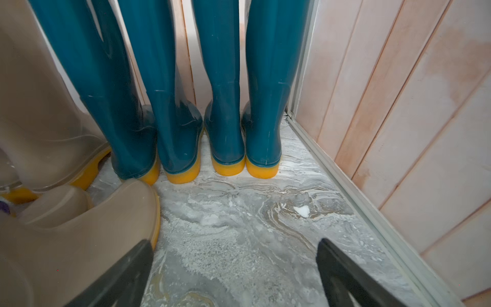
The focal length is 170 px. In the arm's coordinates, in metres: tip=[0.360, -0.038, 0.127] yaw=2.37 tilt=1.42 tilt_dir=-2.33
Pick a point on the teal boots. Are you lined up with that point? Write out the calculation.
Teal boots: at (225, 106)
Where the gripper would land if lowered straight down: below the picture
Offset right in the picture ~ -0.014 m
Offset up in the picture ~ 0.156 m
Picture right, in the arm's axes = (cos(yaw), sin(yaw)) = (cos(2.37), sin(2.37)) = (-0.717, 0.697)
Picture up, in the arm's axes = (-sin(yaw), cos(yaw)) = (-0.697, -0.717)
Move = offset right * picture right + offset up * picture up = -0.014 * (-0.717, 0.697) + 0.156 * (-0.697, -0.717) = (-0.099, -0.122) m
Target = tip + move = (0.360, -0.038) + (-0.099, -0.122) = (0.261, -0.160) m
Length of the move = sqrt((-0.099)**2 + (-0.122)**2) = 0.157 m
Lined up (within 0.02 m)? 0.157 >= 0.02, so no
